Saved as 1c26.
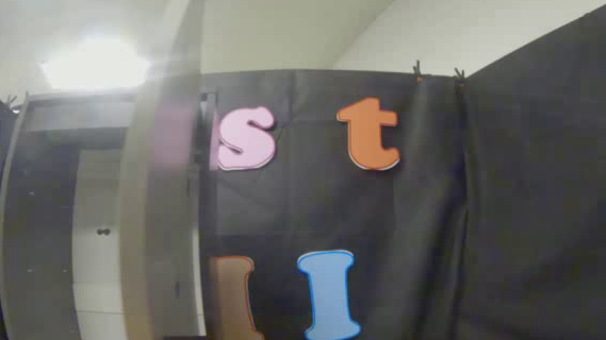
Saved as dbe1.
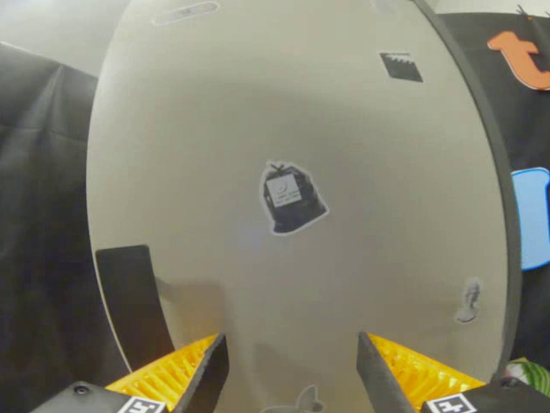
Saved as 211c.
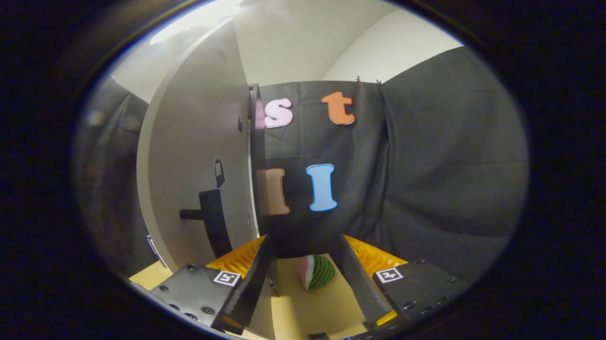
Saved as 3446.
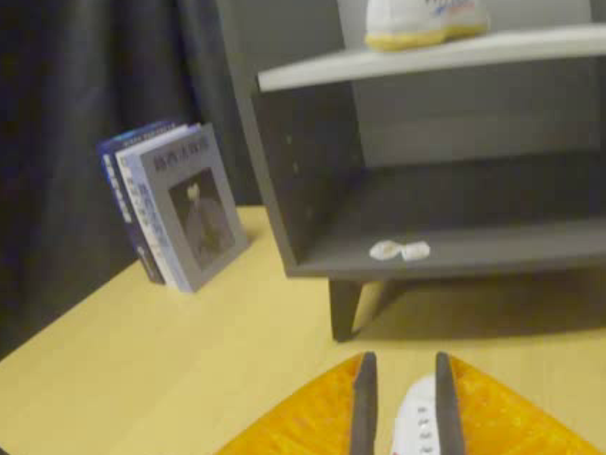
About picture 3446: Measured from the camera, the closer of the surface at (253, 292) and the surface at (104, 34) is the surface at (253, 292).
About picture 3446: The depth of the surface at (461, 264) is 38.3 centimeters.
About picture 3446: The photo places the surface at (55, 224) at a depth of 79.9 centimeters.
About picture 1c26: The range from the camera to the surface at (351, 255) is 95.8 centimeters.
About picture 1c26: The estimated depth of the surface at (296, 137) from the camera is 108.4 centimeters.
